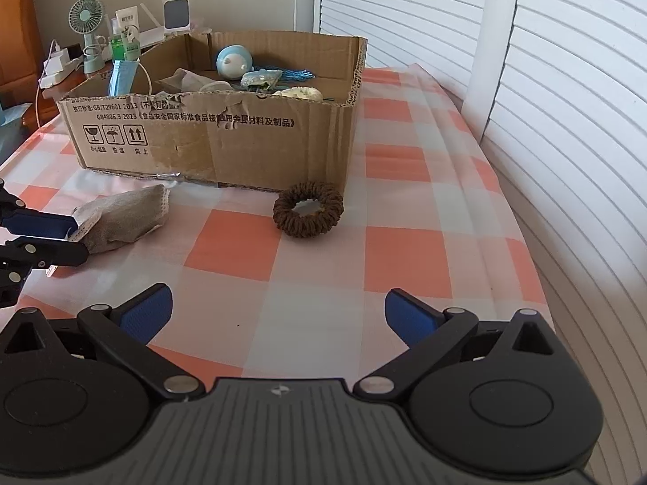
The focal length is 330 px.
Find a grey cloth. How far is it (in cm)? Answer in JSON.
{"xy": [111, 222], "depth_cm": 21.2}
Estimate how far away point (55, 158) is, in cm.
31.3
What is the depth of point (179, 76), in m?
0.337
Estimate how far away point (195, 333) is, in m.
0.169
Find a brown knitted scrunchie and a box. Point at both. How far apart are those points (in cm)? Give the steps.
Brown knitted scrunchie: pixel (299, 226), depth ≈ 21.3 cm
Box: pixel (237, 138), depth ≈ 22.6 cm
Offset in the image plane ≈ 7.4 cm
Depth offset = 22.6 − 21.3 = 1.3 cm
Distance = √(offset in the image plane² + depth offset²) = √(7.4² + 1.3²) = 7.5 cm
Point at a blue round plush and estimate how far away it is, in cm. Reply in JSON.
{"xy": [235, 62], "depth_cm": 37.7}
